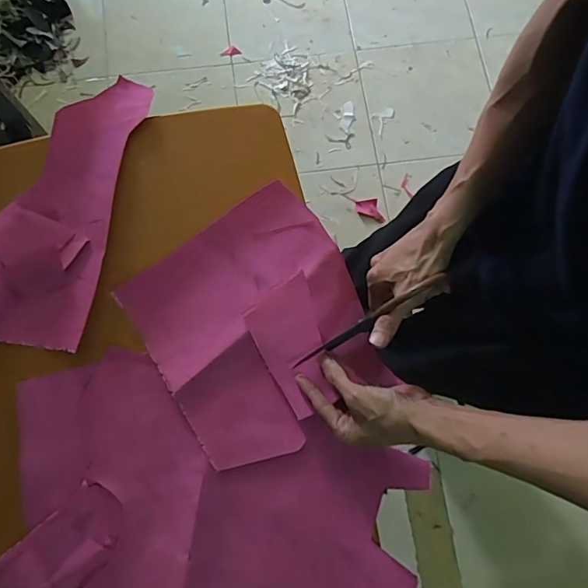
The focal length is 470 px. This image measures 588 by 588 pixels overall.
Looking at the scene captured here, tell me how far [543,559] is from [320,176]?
118.2 cm

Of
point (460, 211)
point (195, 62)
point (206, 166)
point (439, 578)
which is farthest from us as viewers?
point (195, 62)

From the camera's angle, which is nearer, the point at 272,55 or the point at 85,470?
the point at 85,470

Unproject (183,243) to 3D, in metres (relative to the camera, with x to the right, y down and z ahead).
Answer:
(-0.155, -0.072, 0.639)

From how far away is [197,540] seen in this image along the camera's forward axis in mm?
558

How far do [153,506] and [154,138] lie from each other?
0.467m

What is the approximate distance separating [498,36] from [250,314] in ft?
5.041

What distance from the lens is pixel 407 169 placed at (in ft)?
4.767

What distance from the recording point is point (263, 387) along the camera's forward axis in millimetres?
587

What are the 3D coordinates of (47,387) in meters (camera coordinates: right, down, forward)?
(-0.312, 0.117, 0.582)

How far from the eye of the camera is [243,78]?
1.451m

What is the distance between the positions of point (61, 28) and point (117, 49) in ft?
0.697

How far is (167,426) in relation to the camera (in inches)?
22.77

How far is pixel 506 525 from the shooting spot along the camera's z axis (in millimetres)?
1396

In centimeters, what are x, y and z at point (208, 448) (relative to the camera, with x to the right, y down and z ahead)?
(-10.2, 17.9, 56.7)

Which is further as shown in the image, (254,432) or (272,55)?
(272,55)

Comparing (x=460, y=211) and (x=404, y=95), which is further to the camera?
(x=404, y=95)

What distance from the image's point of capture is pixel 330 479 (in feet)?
1.963

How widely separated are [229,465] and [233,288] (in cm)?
20.7

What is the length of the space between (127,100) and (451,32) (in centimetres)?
134.7

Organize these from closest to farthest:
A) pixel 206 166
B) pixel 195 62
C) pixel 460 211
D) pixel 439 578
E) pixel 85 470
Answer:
pixel 460 211 < pixel 85 470 < pixel 206 166 < pixel 439 578 < pixel 195 62

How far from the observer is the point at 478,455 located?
1.463 feet

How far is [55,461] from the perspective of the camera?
1.866 ft
